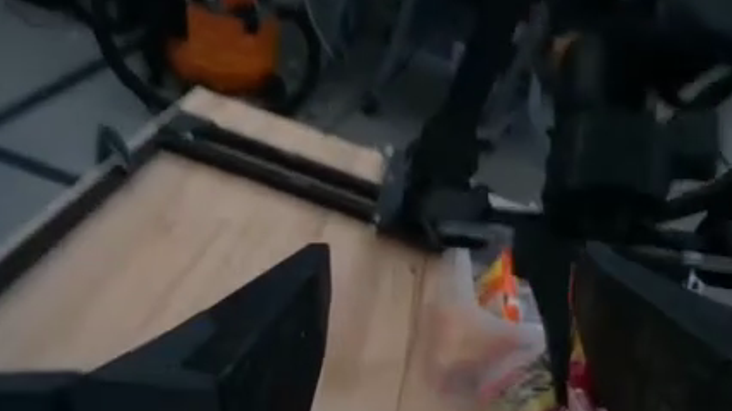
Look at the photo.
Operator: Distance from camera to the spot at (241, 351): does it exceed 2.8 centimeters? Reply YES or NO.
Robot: YES.
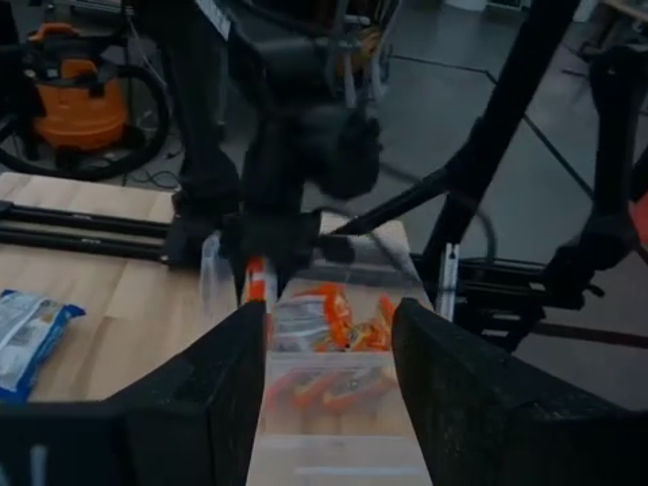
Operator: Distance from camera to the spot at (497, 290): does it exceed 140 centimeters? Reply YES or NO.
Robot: NO.
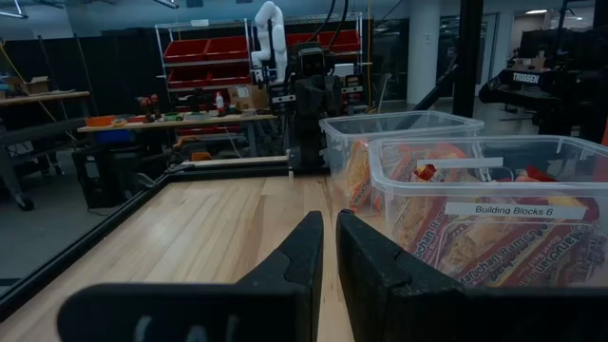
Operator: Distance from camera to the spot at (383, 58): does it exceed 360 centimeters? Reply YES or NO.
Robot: YES.
